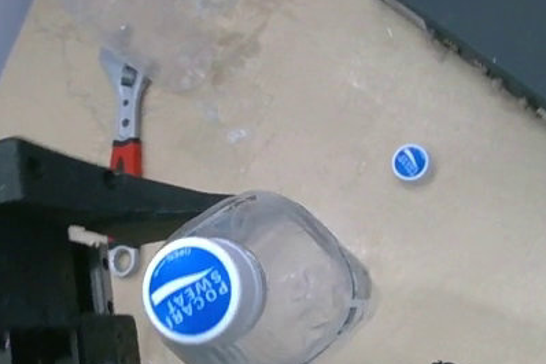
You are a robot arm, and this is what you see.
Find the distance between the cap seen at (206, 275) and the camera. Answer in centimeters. Close to 15.7 centimeters.
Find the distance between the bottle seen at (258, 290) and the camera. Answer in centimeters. Close to 16.5 centimeters.
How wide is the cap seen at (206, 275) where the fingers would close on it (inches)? I'd estimate 1.3 inches.
